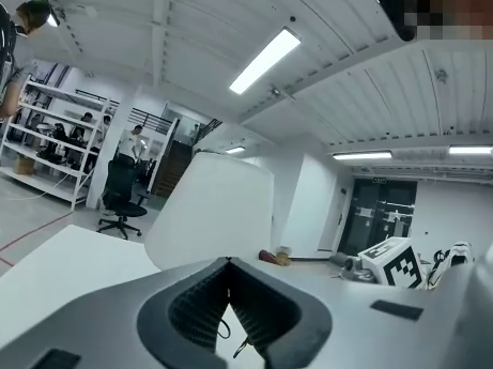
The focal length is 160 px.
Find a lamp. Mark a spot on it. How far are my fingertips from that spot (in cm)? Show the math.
Where the fingertips would meet: pixel (237, 254), depth: about 11.0 cm
Lamp: pixel (211, 214), depth: about 20.6 cm
Ahead = object depth - fingertip depth = 20.6 - 11.0 = 9.6 cm
Right of the fingertips: about -2.7 cm
Down from the fingertips: about -0.9 cm
Distance = sqrt(ahead^2 + right^2 + down^2) = sqrt(9.6^2 + (-2.7)^2 + (-0.9)^2) = 10.0 cm
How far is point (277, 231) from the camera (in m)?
3.29
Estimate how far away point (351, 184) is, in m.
4.15
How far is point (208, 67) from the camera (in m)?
2.35
